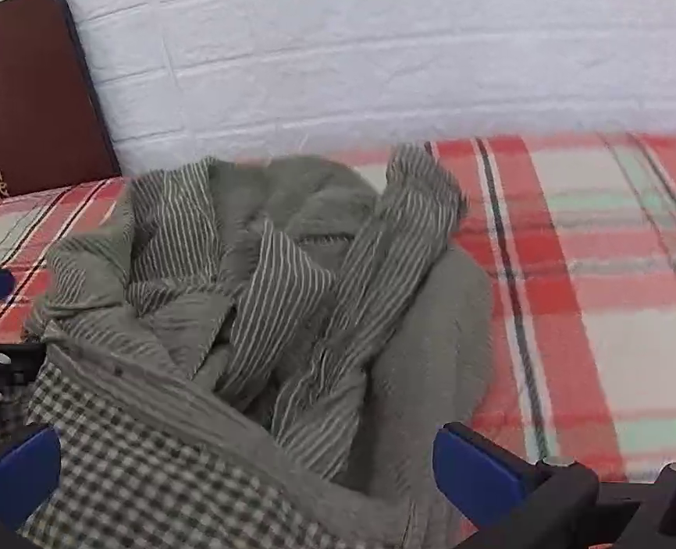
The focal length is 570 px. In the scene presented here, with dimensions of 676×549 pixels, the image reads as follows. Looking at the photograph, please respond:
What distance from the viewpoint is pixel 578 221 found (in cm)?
41.3

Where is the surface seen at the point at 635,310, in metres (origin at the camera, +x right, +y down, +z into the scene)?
(0.188, 0.021, 0.336)

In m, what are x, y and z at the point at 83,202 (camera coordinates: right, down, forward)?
(-0.271, -0.080, 0.586)

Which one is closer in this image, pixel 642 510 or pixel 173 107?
pixel 642 510

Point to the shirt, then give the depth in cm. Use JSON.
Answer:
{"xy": [236, 329], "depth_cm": 26.2}

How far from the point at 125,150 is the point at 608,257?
0.531 metres

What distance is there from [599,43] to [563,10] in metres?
0.050

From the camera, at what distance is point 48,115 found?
611 millimetres

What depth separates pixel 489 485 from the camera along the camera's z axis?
0.109 metres

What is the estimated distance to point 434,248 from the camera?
32.9 centimetres

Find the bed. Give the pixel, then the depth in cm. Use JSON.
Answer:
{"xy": [666, 267], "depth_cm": 35.9}

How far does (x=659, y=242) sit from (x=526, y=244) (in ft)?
0.338

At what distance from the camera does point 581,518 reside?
82 mm

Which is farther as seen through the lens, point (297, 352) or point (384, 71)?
point (384, 71)

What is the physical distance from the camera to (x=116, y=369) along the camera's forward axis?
0.219 metres

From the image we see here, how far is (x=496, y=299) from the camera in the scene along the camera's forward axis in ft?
1.203

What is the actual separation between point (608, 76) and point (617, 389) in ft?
1.241

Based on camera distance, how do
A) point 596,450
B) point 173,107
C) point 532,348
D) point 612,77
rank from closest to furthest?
point 596,450
point 532,348
point 612,77
point 173,107

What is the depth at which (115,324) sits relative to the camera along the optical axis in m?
0.239
